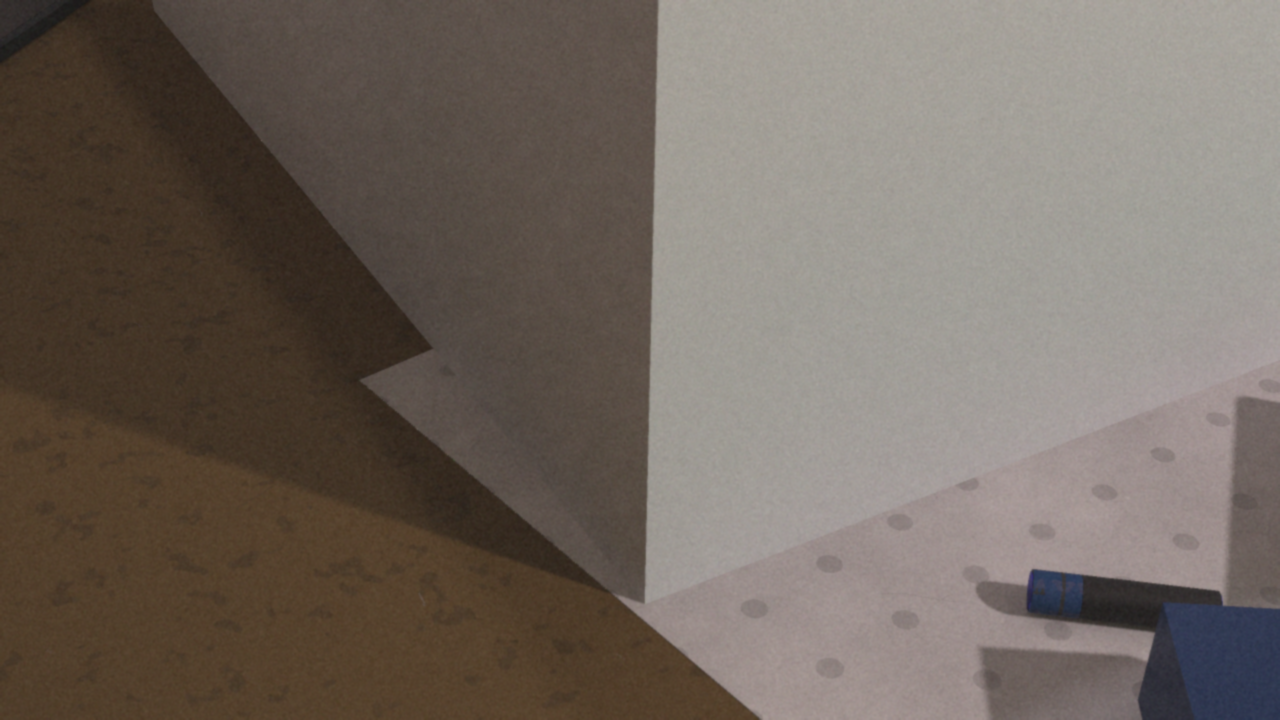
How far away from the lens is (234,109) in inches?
24.47

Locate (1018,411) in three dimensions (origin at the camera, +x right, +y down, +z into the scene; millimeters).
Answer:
(99, 14, 446)

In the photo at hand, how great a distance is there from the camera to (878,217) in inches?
15.03

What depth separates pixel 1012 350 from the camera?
432 mm

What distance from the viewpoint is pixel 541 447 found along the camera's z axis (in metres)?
0.442

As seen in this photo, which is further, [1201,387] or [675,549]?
[1201,387]

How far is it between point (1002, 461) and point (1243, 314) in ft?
0.281

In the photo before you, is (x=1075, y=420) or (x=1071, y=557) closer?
(x=1071, y=557)

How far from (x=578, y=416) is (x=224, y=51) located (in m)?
0.271

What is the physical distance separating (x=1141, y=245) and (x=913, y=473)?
83 millimetres

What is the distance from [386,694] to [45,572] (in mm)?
96

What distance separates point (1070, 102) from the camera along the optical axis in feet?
1.295

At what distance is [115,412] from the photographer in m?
0.470

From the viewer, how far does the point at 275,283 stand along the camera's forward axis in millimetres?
525

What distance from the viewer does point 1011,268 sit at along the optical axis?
415 millimetres

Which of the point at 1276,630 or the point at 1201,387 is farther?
the point at 1201,387

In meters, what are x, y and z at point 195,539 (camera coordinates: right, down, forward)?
(-0.111, 0.045, 0.427)

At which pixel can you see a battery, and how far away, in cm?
(1107, 597), 40.0 cm
